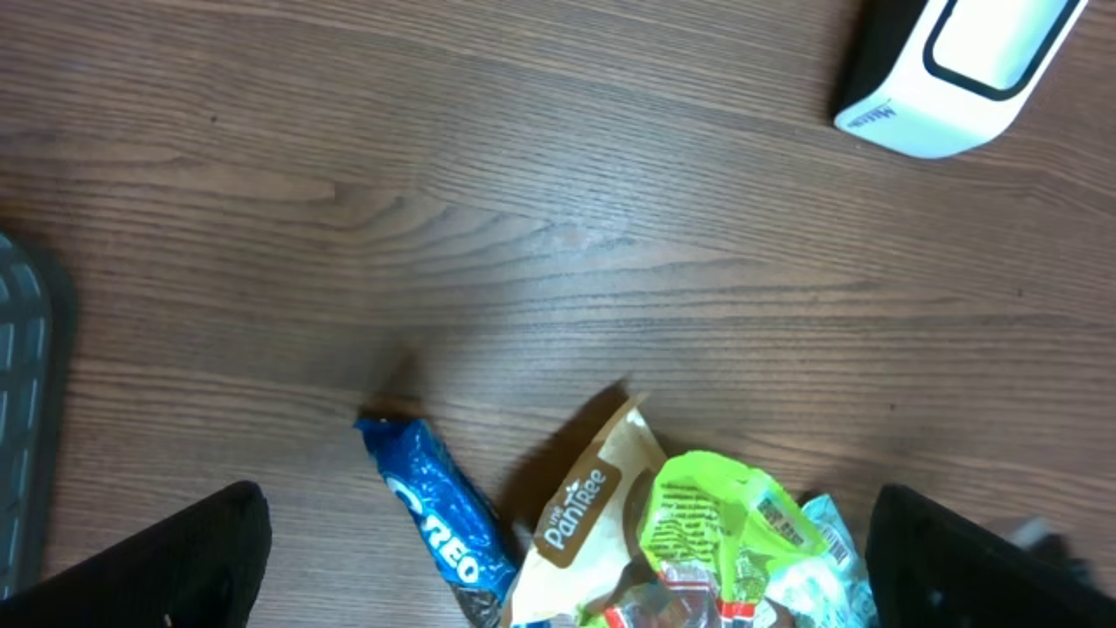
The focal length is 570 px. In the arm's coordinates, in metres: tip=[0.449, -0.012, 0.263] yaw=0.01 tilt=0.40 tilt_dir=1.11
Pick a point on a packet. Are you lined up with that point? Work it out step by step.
Packet: at (447, 506)
Where the gripper would land: (476, 325)
Error right in the image: about -0.019 m
Error up in the image: about -0.101 m
Image right, in the arm's axes = (cos(yaw), sin(yaw)) = (cos(0.01), sin(0.01)) = (1.000, 0.010)
Image up, in the arm's axes = (-sin(yaw), cos(yaw)) = (-0.010, 1.000)
Move = error right * image right + error up * image up = -0.019 * (1.000, 0.010) + (-0.101) * (-0.010, 1.000) = (-0.018, -0.101) m
New position = tip + move = (0.449, -0.012) + (-0.018, -0.101) = (0.431, -0.113) m
Length of the move = sqrt((-0.018)^2 + (-0.101)^2) = 0.103 m
Lined up (within 0.02 m)? 0.103 >= 0.02, so no
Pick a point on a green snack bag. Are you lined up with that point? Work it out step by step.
Green snack bag: at (726, 531)
Where the gripper would land: (476, 325)
Error right in the image: about 0.131 m
Error up in the image: about -0.104 m
Image right, in the arm's axes = (cos(yaw), sin(yaw)) = (cos(0.01), sin(0.01)) = (1.000, 0.010)
Image up, in the arm's axes = (-sin(yaw), cos(yaw)) = (-0.010, 1.000)
Move = error right * image right + error up * image up = 0.131 * (1.000, 0.010) + (-0.104) * (-0.010, 1.000) = (0.132, -0.103) m
New position = tip + move = (0.449, -0.012) + (0.132, -0.103) = (0.581, -0.115) m
Length of the move = sqrt(0.132^2 + (-0.103)^2) = 0.167 m
Lined up (within 0.02 m)? 0.167 >= 0.02, so no
